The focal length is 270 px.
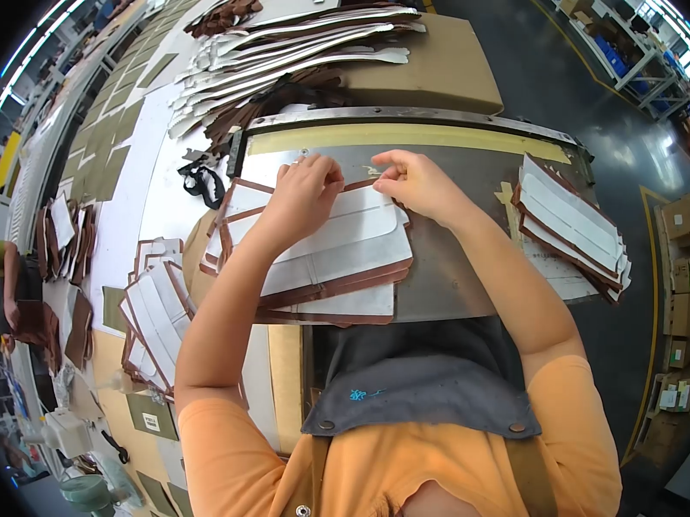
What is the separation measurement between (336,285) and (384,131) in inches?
8.98

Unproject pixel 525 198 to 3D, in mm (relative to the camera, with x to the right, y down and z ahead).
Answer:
(235, -82, 283)

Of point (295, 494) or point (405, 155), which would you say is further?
point (405, 155)

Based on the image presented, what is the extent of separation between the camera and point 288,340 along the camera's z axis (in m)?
0.43

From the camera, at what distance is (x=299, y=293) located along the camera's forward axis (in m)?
0.32

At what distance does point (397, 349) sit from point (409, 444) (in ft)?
0.96

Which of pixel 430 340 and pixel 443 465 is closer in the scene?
pixel 443 465

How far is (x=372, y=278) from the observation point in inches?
12.22

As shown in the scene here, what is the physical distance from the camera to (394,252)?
31.0cm

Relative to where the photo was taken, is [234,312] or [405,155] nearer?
[234,312]

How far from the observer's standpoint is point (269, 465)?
0.559ft

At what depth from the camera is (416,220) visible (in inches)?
12.94

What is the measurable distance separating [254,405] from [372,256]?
0.36m

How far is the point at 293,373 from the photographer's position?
425mm

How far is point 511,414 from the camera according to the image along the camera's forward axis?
169 mm

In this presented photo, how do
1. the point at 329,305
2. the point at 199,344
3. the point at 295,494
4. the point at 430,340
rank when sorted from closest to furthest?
1. the point at 295,494
2. the point at 199,344
3. the point at 329,305
4. the point at 430,340

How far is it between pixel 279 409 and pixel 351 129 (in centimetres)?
48.3

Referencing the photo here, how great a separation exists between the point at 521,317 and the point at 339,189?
0.25 m

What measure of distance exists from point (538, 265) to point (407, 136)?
26.5 centimetres

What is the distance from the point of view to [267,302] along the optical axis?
0.32 m

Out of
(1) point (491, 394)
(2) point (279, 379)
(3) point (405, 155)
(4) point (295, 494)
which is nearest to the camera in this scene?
(4) point (295, 494)

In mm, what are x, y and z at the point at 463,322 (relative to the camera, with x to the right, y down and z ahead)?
(220, 119, 450)

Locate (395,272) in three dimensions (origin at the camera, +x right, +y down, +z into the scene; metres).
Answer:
(0.059, 0.016, 0.307)
